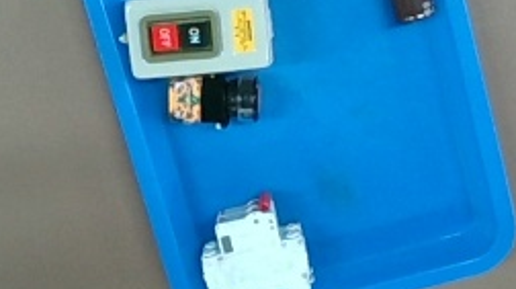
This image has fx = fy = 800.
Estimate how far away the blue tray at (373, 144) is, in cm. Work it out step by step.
Real span ≈ 26.1 cm
Edges: (125, 132), (474, 42)
Span in pixels = √((474 - 125)² + (132 - 42)²) = 360 px
Distance from the camera = focal length · real span / span in pixels = 800 · 26.1 / 360 = 58.0 cm
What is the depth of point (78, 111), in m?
0.612
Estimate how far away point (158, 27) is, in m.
0.545
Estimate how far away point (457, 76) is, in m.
0.581
